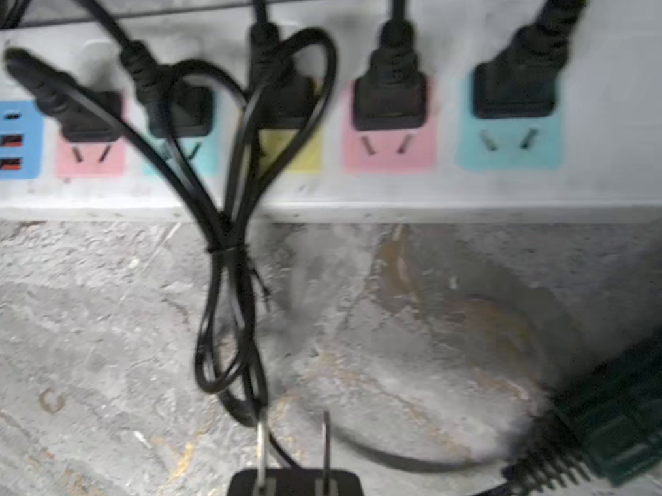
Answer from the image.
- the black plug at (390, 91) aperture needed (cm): 2.0
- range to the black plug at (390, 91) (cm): 14.7
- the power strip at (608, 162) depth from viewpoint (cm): 15.0
